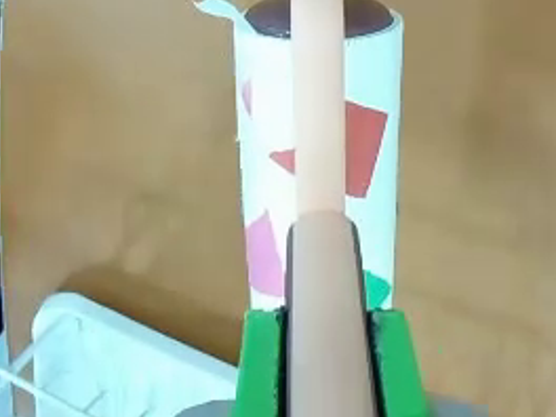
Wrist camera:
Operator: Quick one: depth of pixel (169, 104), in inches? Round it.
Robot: Roughly 14 inches.
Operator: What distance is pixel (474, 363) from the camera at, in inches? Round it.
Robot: About 14 inches.
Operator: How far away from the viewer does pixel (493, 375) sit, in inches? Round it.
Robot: Estimated at 14 inches.
